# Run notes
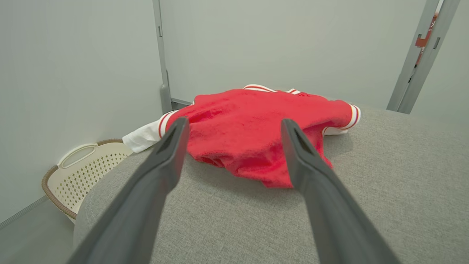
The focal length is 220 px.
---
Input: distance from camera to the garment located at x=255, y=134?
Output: 25.3 centimetres.
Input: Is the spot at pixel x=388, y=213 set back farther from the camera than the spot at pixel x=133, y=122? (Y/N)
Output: N.
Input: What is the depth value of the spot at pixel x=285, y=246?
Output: 23.2 centimetres.
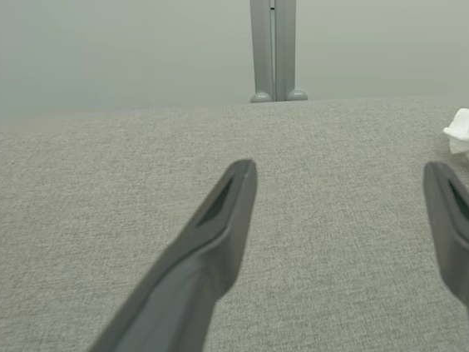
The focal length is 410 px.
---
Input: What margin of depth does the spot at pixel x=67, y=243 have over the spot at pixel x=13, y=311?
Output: 3.6 centimetres.
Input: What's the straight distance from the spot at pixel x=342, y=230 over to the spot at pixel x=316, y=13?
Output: 53.1 centimetres.
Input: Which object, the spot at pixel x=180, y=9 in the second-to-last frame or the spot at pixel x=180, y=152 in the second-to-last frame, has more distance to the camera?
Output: The spot at pixel x=180, y=9 in the second-to-last frame.
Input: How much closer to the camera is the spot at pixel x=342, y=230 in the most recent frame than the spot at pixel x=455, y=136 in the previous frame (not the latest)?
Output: 14.6 centimetres.
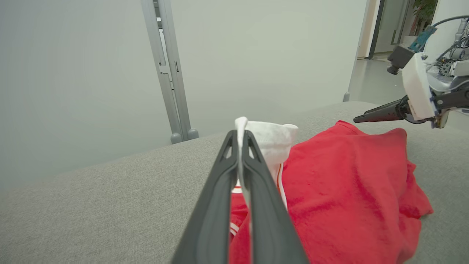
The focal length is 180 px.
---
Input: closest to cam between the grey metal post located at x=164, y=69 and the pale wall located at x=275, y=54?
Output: The grey metal post.
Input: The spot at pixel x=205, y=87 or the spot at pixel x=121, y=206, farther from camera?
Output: The spot at pixel x=205, y=87.
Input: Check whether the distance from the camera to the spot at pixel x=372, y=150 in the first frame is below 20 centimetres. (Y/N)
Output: N.
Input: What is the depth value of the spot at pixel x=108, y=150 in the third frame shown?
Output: 61.3 centimetres.
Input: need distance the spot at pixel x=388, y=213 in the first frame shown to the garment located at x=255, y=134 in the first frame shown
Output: 17.3 centimetres.
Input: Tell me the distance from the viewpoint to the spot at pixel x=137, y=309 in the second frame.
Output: 6.9 centimetres.
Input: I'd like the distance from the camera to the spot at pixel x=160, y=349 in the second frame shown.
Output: 6.5 centimetres.
